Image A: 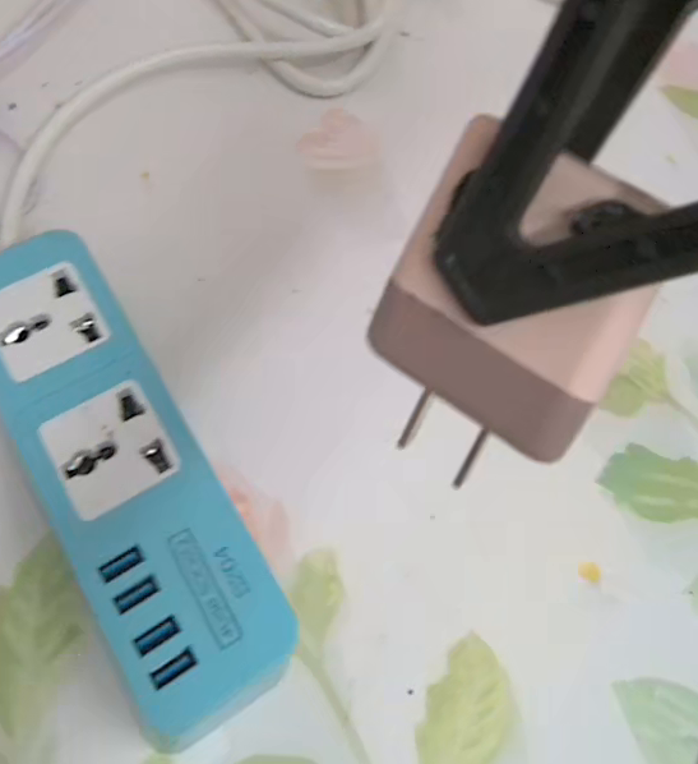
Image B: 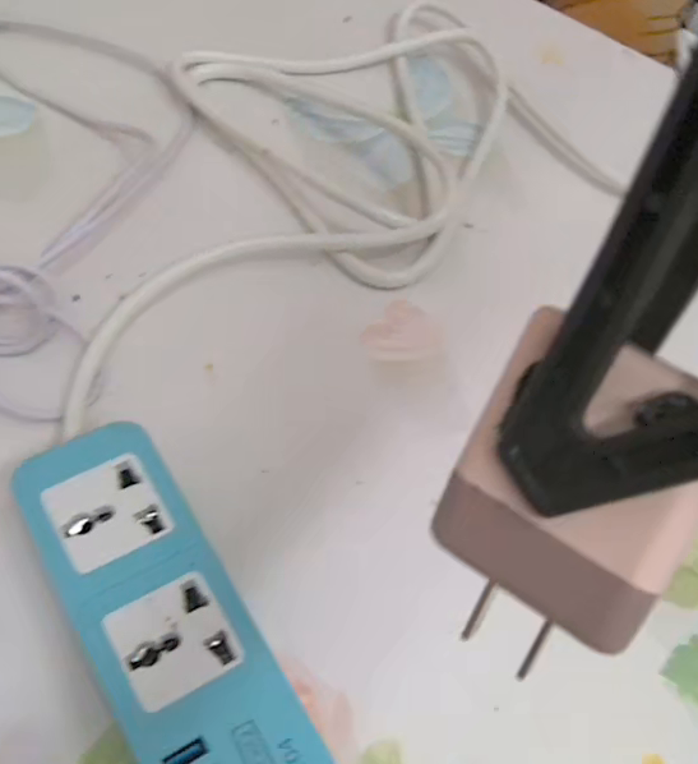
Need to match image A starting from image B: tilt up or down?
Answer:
down
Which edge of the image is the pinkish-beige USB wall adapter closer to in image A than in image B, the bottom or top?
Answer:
top
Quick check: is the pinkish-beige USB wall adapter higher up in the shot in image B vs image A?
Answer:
no
